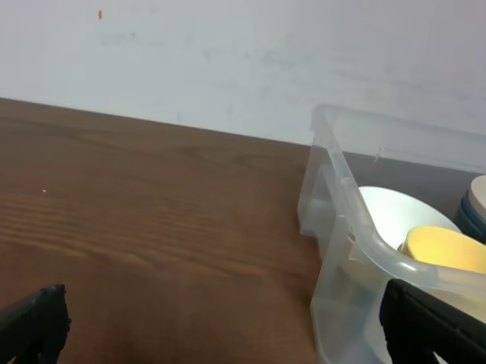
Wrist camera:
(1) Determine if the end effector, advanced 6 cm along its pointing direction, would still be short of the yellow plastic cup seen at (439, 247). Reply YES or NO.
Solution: YES
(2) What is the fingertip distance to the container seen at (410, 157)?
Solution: 40.9 cm
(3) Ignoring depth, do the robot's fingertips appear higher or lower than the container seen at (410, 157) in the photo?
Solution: Lower
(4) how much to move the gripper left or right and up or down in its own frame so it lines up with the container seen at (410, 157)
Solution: 24.5 cm to the right, 8.1 cm down
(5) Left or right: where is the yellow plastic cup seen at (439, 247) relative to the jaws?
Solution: Right
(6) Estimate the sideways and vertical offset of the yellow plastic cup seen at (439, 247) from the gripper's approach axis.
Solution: 17.3 cm to the right, 8.4 cm down
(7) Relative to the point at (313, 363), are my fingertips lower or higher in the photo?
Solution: Higher
